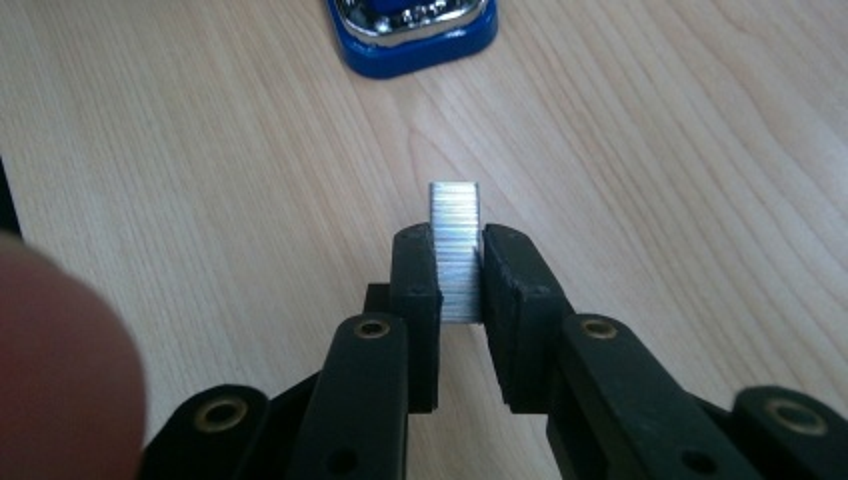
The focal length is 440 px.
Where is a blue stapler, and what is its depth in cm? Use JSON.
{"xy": [401, 35], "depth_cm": 14.3}
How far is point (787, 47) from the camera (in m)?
0.16
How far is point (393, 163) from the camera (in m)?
0.14
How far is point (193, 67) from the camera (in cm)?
15.6
